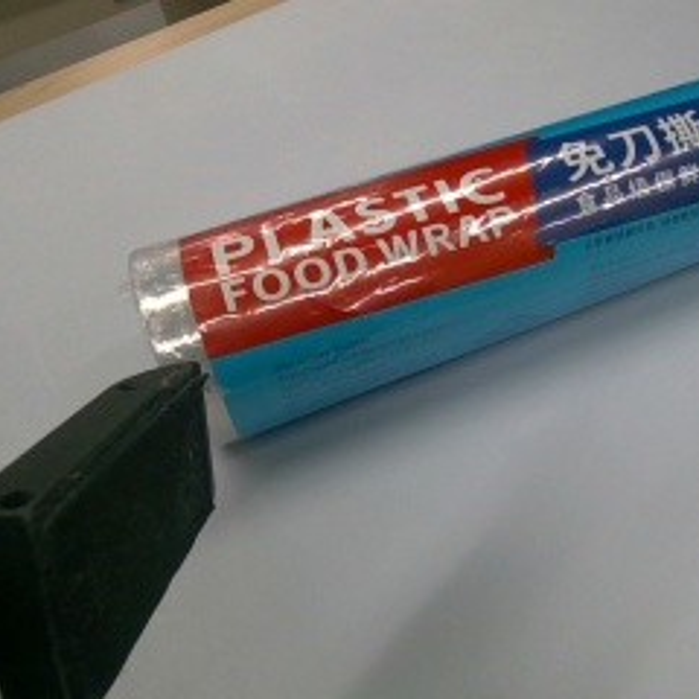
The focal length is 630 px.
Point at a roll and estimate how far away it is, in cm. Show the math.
Position in the image: (566, 219)
Edge pixels: (562, 123), (615, 295)
Apparent size = sqrt((615 - 562)^2 + (295 - 123)^2) = 180 px
Real size: about 5.5 cm
Depth = focal length * real size / apparent size = 630 * 5.5 / 180 = 19.2 cm
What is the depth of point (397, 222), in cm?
17.2
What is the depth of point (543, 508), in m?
0.17
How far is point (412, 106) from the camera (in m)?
0.33
